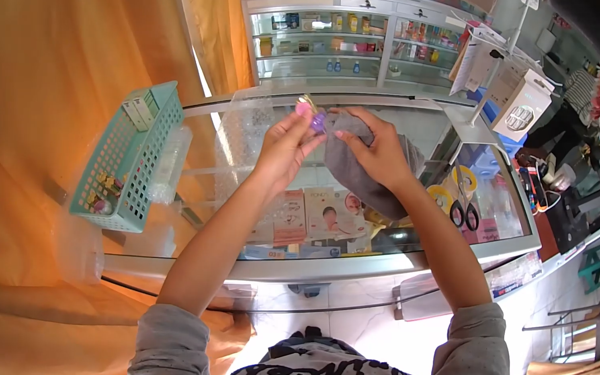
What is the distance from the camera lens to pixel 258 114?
0.46 metres

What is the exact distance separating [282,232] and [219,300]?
0.74 metres

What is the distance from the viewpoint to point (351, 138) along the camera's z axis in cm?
31.3

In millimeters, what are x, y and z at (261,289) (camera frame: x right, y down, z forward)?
(-213, 560, 1269)

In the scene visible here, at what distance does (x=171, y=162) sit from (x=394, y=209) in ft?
1.16

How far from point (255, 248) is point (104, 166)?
32.9 cm

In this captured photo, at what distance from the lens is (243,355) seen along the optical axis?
0.87 metres

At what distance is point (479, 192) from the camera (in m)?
0.55

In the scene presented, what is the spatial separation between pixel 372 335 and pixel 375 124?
1.19 meters

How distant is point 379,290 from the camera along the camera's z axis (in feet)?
3.97

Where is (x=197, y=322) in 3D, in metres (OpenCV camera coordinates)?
(-0.120, 0.156, 0.239)

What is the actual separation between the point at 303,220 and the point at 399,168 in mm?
298

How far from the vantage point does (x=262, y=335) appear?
1.11 metres

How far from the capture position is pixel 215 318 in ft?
3.13

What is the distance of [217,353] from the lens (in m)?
0.73

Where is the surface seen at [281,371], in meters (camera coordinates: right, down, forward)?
(-0.020, 0.210, 0.225)

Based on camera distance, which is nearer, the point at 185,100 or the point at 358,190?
the point at 358,190

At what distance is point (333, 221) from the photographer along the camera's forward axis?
1.784ft

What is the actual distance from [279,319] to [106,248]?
95.5 cm
